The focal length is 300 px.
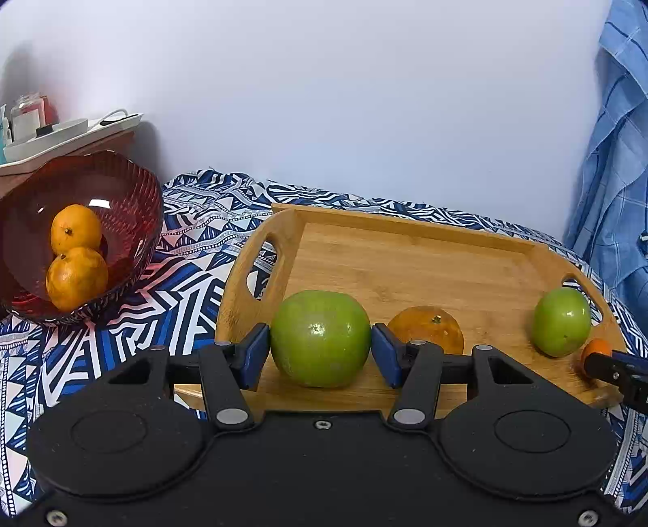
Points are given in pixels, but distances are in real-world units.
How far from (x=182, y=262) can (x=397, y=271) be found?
0.712ft

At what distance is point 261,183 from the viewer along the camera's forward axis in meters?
0.49

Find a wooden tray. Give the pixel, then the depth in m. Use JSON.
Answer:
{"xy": [425, 260], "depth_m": 0.310}

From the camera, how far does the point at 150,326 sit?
215mm

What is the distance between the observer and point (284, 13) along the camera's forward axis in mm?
390

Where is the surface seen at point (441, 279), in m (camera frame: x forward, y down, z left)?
(0.280, 0.024, -0.117)

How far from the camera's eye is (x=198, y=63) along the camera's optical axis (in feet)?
1.45

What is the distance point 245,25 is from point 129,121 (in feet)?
0.90

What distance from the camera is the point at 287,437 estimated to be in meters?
0.06

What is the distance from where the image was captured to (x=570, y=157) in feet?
1.51

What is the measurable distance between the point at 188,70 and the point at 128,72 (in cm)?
15.2

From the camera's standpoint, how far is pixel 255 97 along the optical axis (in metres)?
0.48

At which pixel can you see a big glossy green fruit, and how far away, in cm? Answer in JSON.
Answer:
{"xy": [320, 339], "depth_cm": 13.3}

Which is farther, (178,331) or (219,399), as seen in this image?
(178,331)

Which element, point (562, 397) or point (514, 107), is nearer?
point (562, 397)

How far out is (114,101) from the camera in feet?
1.55

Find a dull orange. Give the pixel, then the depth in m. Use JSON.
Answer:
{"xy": [427, 326], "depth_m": 0.163}

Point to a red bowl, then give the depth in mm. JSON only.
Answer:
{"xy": [130, 203], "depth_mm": 280}

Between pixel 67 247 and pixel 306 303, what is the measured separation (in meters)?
0.27

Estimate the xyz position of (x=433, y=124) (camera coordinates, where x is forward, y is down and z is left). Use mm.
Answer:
(477, -233, -198)

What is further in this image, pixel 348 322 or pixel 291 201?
pixel 291 201
